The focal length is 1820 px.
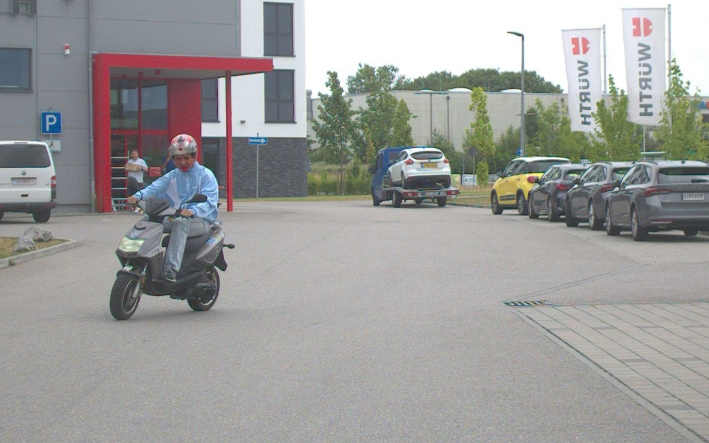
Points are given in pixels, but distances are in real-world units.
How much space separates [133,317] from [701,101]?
42.1m

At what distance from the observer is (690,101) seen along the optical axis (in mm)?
57098

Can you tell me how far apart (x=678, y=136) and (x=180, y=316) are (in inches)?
1658

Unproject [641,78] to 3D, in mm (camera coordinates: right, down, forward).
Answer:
(9556, -4710, 60267)

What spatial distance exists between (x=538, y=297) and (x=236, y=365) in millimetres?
7130

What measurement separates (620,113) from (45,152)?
25888mm

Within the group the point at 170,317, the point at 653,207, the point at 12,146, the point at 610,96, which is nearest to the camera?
the point at 170,317

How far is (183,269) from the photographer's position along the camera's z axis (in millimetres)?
17360

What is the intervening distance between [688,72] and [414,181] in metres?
13.5

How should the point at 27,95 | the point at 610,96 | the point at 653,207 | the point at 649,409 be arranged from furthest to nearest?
the point at 610,96 → the point at 27,95 → the point at 653,207 → the point at 649,409

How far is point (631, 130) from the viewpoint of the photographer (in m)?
62.6

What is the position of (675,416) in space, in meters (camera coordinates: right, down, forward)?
(1.92, 1.16, 10.87)

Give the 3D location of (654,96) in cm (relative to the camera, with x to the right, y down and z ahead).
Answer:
(994, -413, 6017)

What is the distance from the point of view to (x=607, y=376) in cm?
1271

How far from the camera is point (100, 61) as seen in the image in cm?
4992

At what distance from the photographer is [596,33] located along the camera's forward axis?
221 ft

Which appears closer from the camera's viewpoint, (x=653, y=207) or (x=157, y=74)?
(x=653, y=207)

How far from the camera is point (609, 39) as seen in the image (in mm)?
67407

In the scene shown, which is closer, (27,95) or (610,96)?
(27,95)

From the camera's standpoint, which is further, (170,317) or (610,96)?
(610,96)

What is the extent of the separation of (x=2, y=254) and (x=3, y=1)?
23276 mm

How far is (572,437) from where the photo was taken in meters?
9.85

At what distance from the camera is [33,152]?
43259 mm
